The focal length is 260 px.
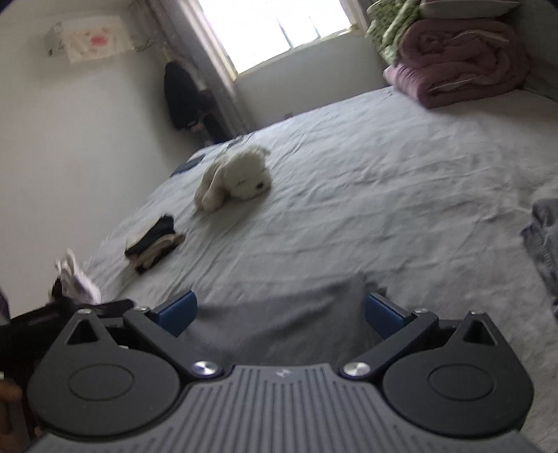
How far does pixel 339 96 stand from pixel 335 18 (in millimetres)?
842

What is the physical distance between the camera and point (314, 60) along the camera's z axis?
6.690ft

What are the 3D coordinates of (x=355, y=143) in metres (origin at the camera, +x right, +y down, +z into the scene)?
(0.203, -0.243, 0.667)

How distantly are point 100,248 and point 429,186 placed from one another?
1.275 meters

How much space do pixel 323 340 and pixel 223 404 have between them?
0.657 ft

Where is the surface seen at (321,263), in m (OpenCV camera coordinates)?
(0.054, 0.044, 0.345)

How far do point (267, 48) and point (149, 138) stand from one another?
4.879ft

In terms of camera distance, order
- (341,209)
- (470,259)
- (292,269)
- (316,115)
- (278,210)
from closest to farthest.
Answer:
(470,259)
(292,269)
(341,209)
(278,210)
(316,115)

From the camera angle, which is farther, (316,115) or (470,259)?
(316,115)

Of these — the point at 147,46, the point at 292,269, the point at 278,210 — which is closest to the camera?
the point at 292,269

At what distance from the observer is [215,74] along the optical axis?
7.220 ft

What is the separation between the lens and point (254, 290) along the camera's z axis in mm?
357

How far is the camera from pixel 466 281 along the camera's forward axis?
0.698ft

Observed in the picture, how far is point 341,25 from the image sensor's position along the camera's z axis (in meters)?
1.850

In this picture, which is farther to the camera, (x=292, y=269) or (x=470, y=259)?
(x=292, y=269)

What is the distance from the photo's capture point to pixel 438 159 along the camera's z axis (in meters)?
0.415

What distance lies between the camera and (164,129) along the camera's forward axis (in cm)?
227.1

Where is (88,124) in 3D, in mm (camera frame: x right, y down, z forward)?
(-1601, -883, 1572)

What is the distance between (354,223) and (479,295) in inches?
8.72

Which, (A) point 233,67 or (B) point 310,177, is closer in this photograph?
(B) point 310,177

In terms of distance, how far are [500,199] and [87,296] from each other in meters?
0.828

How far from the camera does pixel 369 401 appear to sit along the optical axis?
45mm

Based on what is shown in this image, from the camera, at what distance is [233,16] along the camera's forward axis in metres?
2.005
